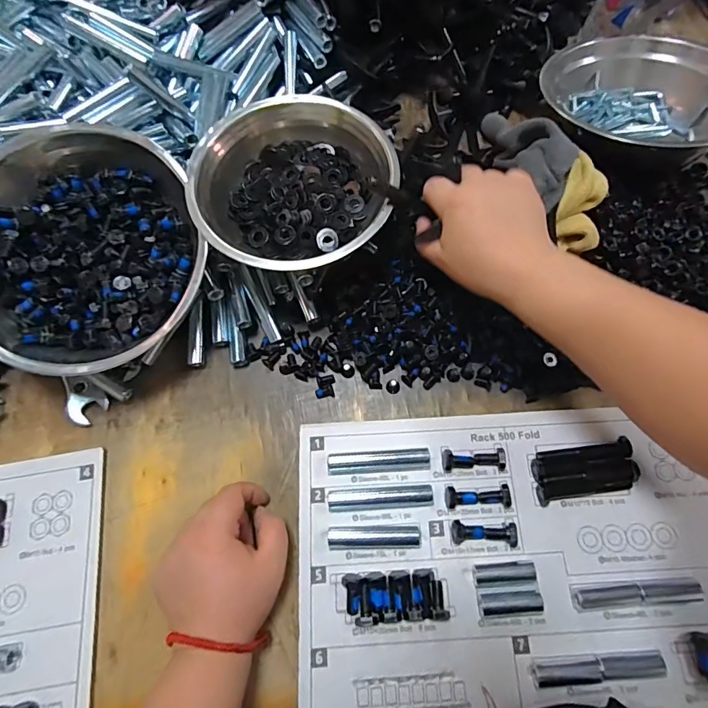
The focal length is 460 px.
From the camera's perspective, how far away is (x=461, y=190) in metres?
0.348

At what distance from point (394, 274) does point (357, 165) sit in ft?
0.386

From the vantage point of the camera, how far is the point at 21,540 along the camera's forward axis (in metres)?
0.423

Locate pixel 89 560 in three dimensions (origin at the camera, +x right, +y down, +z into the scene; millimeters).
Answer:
(-218, 166, 414)

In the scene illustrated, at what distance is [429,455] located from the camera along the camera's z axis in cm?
42.1

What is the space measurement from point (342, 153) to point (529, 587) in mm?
421

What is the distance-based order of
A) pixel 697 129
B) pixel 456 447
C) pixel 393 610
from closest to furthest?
pixel 393 610
pixel 456 447
pixel 697 129

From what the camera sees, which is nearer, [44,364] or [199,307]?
[44,364]

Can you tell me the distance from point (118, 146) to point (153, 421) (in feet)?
0.854

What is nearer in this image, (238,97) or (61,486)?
(61,486)

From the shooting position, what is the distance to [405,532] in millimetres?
408

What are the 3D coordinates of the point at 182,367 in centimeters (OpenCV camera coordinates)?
(-16.5, 0.9, 46.0)

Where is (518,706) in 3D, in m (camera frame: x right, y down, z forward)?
(0.124, 0.257, 0.372)

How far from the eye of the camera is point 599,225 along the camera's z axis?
0.438 meters

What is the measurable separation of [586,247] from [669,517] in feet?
0.786

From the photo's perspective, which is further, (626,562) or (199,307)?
(199,307)

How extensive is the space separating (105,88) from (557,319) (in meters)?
0.501

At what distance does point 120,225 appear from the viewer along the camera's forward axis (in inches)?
17.22

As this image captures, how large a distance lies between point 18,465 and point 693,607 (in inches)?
22.78

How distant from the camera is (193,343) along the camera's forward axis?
459 mm

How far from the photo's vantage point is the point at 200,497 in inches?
16.87

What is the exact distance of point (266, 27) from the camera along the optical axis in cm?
49.2

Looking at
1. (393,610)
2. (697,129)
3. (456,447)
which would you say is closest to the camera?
(393,610)
